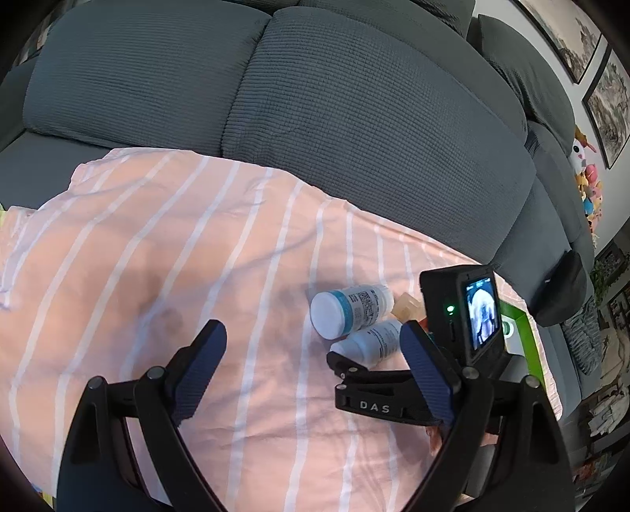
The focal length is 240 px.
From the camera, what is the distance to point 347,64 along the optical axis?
0.909 feet

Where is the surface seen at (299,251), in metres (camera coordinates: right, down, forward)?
(-0.021, -0.009, 0.319)

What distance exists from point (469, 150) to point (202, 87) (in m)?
0.464

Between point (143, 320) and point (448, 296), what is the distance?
0.240m

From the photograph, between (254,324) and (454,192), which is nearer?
(254,324)

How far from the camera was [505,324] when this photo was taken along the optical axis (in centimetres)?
35.5

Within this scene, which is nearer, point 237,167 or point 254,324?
point 254,324

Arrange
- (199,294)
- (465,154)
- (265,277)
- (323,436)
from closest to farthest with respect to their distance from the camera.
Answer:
1. (323,436)
2. (199,294)
3. (265,277)
4. (465,154)

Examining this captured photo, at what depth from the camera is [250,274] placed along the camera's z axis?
0.860ft

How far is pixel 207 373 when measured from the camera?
0.088 m

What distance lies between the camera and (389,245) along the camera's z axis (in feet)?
1.318

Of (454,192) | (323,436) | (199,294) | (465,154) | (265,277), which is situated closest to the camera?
(323,436)

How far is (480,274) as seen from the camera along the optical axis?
13.6cm

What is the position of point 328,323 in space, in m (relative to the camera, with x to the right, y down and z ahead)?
(0.014, 0.066, 0.239)

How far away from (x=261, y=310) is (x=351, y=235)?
20.6 cm

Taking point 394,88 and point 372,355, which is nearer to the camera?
point 372,355

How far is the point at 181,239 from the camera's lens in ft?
0.760

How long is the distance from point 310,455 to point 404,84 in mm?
485

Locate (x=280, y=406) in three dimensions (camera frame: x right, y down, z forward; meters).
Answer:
(-0.031, 0.135, 0.188)

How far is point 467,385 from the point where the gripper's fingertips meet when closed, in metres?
0.087

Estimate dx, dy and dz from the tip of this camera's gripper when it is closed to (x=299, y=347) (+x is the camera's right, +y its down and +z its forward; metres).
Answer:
(-0.016, 0.058, 0.107)

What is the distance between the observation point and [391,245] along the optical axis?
0.402m

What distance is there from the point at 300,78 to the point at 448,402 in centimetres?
39.5

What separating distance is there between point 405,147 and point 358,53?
0.172 meters

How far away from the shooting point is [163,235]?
8.70 inches

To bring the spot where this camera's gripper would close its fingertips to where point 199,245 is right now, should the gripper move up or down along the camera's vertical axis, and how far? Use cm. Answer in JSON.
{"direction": "up", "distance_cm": 4.8}

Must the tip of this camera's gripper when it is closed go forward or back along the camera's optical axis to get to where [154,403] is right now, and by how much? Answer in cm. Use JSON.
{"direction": "back", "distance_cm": 7.8}
